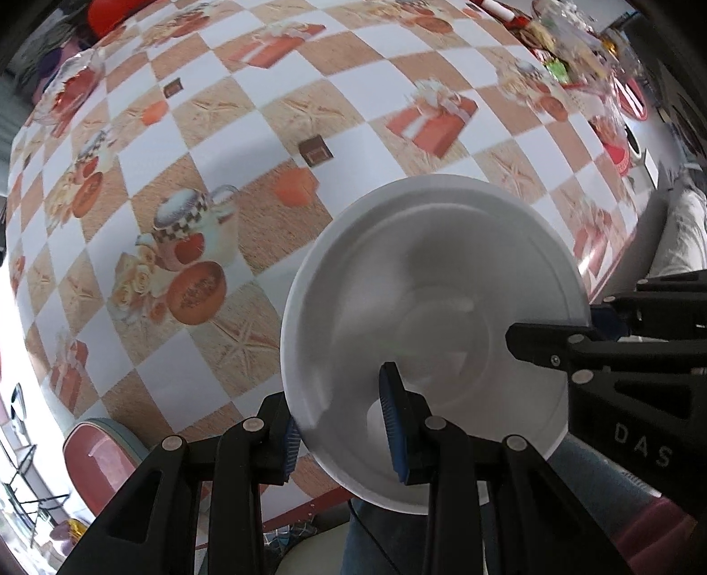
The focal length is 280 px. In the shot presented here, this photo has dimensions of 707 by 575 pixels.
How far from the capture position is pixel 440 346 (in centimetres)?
13.5

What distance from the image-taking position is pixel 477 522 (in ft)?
0.125

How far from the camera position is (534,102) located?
0.688 ft

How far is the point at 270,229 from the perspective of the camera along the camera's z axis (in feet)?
0.565

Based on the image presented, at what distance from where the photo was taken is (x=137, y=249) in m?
0.160

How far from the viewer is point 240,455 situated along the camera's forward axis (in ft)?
0.193

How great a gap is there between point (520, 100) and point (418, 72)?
0.120m

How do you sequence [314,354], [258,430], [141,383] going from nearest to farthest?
[258,430], [314,354], [141,383]

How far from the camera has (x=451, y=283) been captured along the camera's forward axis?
0.131m

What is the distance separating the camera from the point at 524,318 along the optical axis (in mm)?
123

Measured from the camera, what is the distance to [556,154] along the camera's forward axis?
0.678 feet

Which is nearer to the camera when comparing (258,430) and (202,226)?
(258,430)

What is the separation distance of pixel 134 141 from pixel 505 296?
0.991ft

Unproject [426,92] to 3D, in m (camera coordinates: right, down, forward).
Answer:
(0.064, -0.170, 0.191)

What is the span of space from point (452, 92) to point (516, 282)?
190mm

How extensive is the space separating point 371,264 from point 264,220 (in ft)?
0.316

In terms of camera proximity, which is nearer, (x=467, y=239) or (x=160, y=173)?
(x=467, y=239)

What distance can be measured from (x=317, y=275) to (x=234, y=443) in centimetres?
5.9

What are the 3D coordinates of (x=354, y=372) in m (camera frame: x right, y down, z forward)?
(0.001, 0.037, 0.117)

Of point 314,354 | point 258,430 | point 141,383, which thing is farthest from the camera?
point 141,383

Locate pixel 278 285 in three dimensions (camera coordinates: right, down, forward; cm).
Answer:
(-4.7, -0.1, 17.1)

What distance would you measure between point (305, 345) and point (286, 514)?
178 millimetres

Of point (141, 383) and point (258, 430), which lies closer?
point (258, 430)
